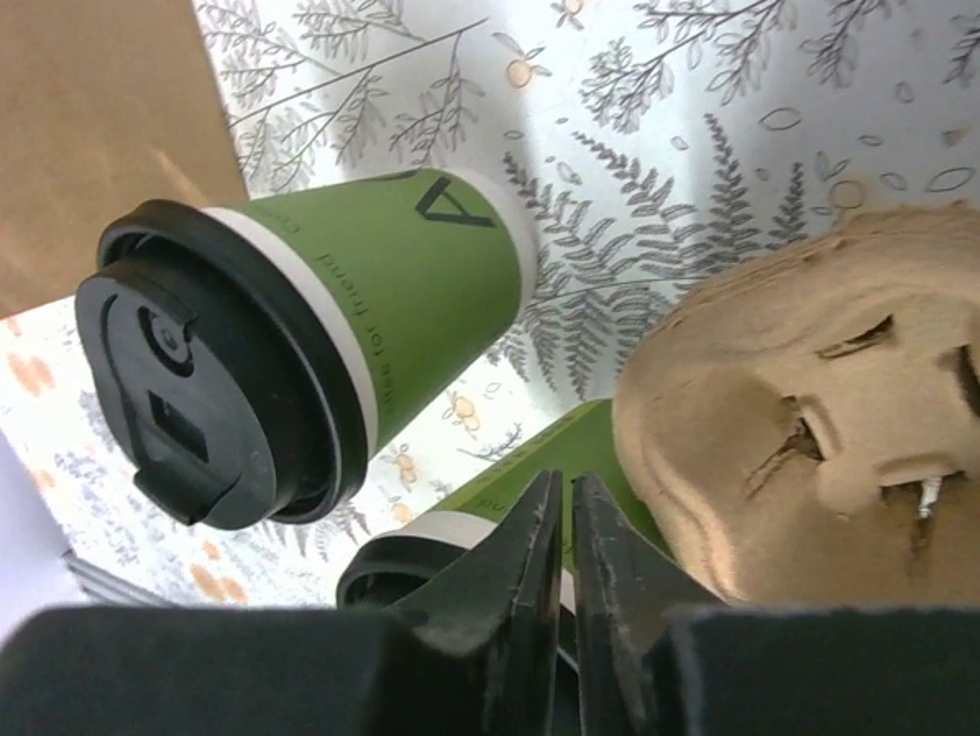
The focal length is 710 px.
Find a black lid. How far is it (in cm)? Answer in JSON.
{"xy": [222, 378], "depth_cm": 15.5}
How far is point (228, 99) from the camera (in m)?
0.292
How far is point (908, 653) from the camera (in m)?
0.032
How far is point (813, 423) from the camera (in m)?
0.194
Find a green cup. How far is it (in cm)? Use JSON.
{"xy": [289, 312], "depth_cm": 15.7}
